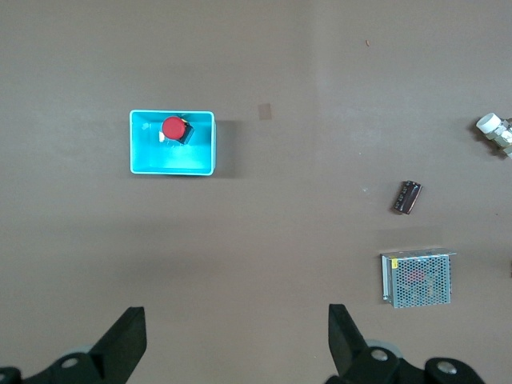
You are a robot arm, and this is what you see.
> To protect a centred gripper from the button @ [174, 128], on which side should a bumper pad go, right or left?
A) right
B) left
B
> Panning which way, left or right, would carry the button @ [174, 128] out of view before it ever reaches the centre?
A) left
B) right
B
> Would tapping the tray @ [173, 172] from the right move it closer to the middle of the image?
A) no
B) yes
A
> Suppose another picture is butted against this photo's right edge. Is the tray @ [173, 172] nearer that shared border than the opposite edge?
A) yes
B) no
B
